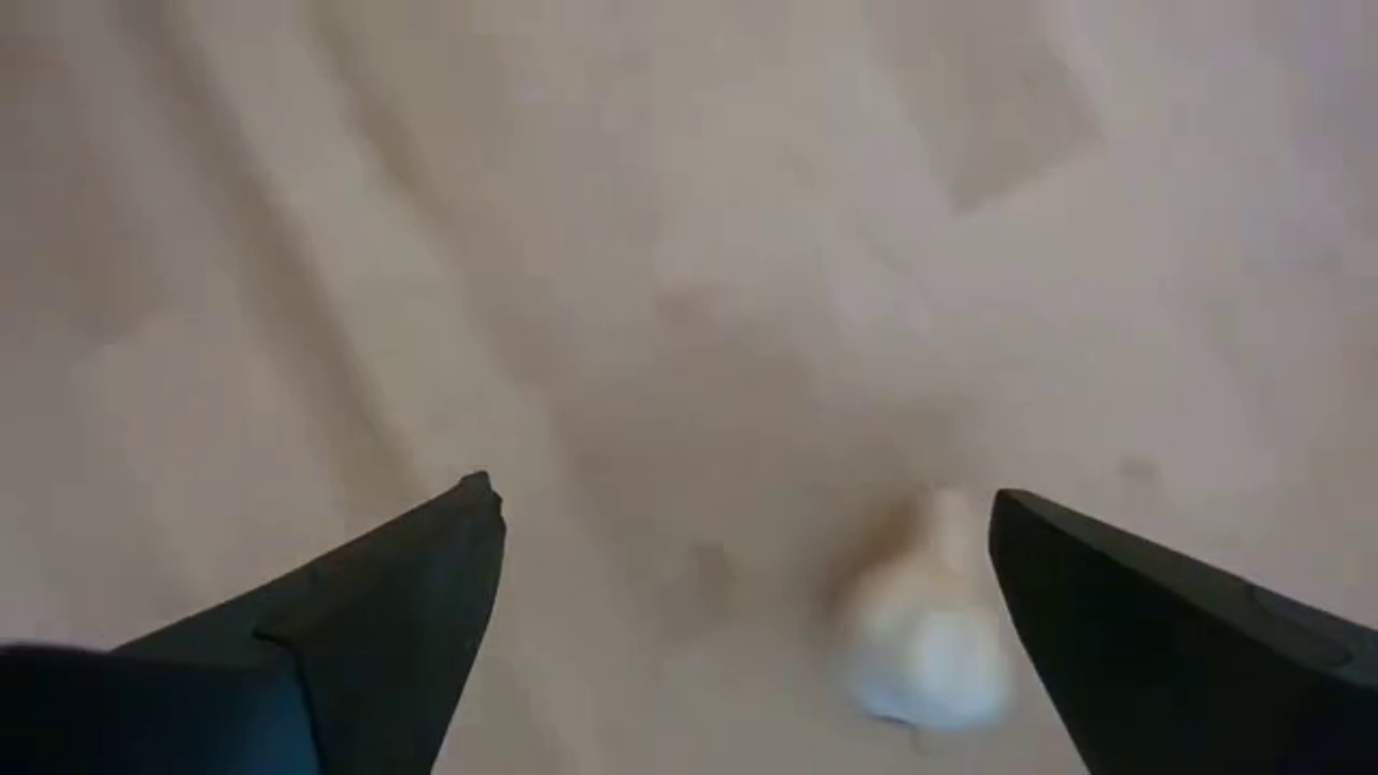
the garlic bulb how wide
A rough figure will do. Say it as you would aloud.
Four centimetres
